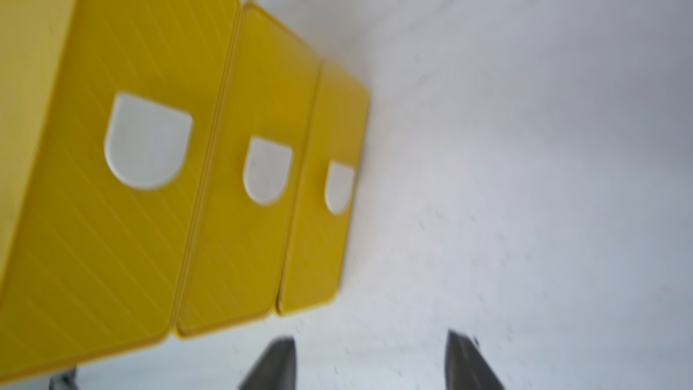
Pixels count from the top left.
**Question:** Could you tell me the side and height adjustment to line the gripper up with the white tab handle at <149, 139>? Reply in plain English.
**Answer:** About 10.7 centimeters to the left and 2.4 centimeters up.

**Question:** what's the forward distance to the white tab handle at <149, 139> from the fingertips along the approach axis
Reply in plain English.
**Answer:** 8.7 centimeters in the pointing direction.

